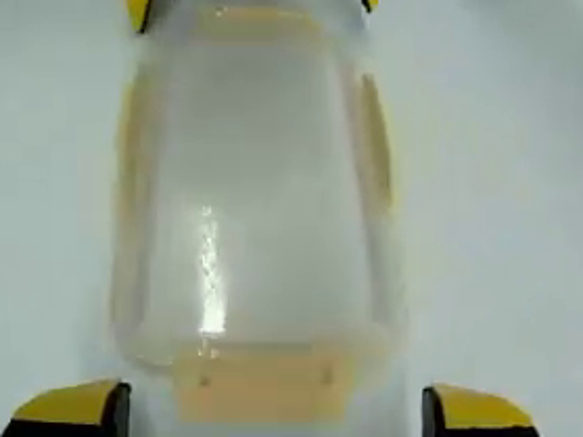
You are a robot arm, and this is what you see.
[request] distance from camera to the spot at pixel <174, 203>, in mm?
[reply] 180 millimeters
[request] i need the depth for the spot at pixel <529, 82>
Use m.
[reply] 0.258 meters
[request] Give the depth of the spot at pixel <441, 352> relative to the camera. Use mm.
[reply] 170 millimeters
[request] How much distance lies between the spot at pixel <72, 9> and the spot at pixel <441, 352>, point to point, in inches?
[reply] 10.7 inches
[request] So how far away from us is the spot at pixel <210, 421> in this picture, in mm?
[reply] 146 millimeters
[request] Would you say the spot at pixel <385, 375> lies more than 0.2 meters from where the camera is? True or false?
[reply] false
